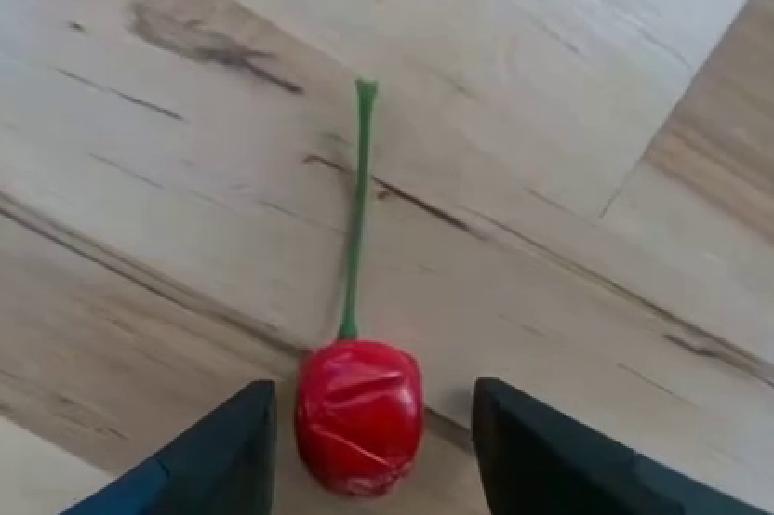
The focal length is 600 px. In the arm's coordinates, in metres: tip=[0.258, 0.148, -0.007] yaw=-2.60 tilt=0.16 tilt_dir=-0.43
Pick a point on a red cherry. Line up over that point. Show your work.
Red cherry: at (358, 417)
Going straight down, the gripper lands at: (385, 404)
Gap right in the image ≈ -0.005 m
Gap up in the image ≈ 0.002 m
Image right, in the arm's axes = (cos(yaw), sin(yaw)) = (cos(-2.60), sin(-2.60)) = (-0.857, -0.516)
Image up, in the arm's axes = (-sin(yaw), cos(yaw)) = (0.516, -0.857)
Move = gap right × image right + gap up × image up = -0.005 × (-0.857, -0.516) + 0.002 × (0.516, -0.857) = (0.005, 0.001) m
Goal = tip + move = (0.258, 0.148) + (0.005, 0.001) = (0.263, 0.149) m
Length of the move = √(0.005² + 0.001²) = 0.005 m
Lined up to begin with (within 0.02 m)? 0.005 < 0.02, so yes
